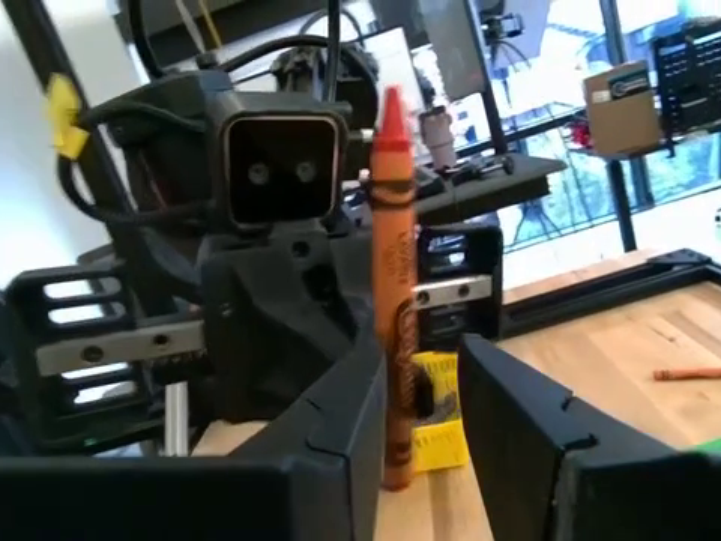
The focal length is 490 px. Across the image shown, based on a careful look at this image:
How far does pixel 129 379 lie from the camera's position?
0.175 m

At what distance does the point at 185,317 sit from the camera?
0.577 ft

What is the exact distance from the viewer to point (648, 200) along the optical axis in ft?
10.623

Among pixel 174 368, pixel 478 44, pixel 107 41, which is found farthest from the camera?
pixel 107 41

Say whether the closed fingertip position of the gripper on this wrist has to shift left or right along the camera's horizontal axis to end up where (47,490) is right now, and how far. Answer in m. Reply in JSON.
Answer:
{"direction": "left", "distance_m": 0.038}

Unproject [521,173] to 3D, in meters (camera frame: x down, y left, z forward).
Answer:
(-0.209, -0.349, 1.036)

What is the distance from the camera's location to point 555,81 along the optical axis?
3.325 metres

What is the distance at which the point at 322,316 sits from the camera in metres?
0.148

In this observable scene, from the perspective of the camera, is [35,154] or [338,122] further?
[35,154]

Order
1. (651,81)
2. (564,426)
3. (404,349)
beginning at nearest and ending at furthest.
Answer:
(564,426)
(404,349)
(651,81)

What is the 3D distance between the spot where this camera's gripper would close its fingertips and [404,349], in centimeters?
0.5

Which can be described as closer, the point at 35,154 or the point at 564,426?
the point at 564,426

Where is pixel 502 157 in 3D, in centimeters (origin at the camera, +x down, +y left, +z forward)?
(-28.8, -36.2, 122.4)

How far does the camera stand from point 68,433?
0.164 m

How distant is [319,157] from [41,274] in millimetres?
103

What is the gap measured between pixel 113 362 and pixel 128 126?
0.125m

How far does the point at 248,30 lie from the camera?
311.7 cm

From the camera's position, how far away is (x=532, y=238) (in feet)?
10.814

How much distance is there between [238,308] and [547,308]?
1.973 feet

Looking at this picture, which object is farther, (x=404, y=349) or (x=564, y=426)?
(x=404, y=349)

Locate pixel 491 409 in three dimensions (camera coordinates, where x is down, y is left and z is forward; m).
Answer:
(0.023, -0.022, 0.081)

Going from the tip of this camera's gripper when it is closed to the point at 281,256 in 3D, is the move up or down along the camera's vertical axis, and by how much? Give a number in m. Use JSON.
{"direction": "up", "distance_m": 0.023}

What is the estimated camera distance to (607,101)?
2.060 metres

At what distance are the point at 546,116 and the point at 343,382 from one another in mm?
3656

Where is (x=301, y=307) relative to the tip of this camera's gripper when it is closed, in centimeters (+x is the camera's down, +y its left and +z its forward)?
(-0.7, 3.4, 4.4)

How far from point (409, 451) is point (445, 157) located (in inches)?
54.60

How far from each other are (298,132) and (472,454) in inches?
5.37
